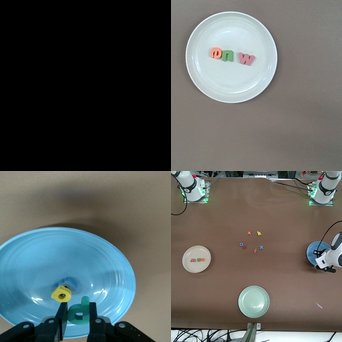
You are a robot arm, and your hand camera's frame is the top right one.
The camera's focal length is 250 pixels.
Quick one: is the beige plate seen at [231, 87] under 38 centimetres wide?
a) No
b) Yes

b

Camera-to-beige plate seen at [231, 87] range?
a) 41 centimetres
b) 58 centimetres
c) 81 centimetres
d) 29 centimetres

b

